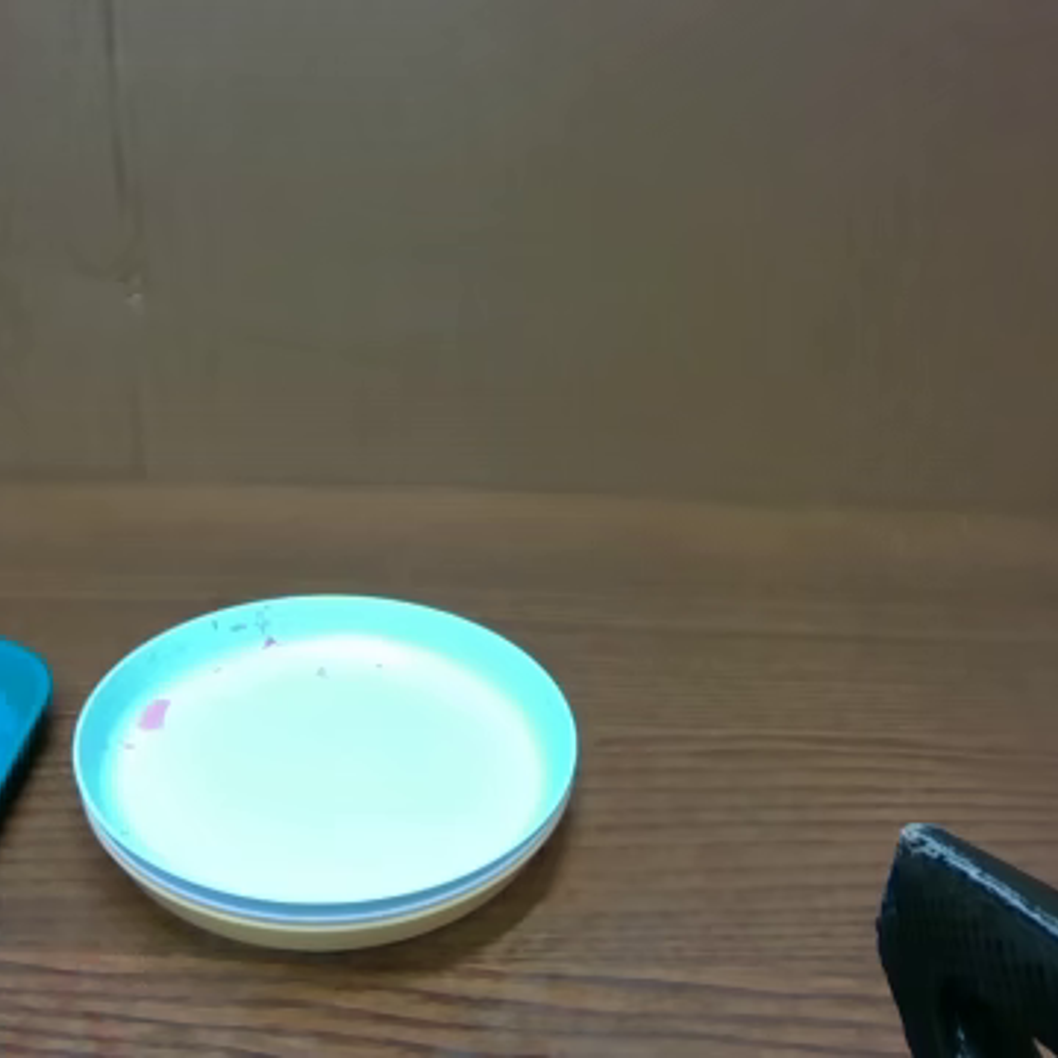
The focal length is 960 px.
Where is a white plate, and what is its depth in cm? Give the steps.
Pixel: (327, 745)
Opposite edges: (74, 758), (574, 758)
Span in pixels = 574 − 74 = 500 px
Real span ≈ 18.1 cm
Depth = focal length × real span ÷ span in pixels = 960 × 18.1 ÷ 500 = 34.8 cm
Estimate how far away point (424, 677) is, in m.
0.42
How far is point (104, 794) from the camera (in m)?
0.34
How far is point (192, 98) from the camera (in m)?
0.55
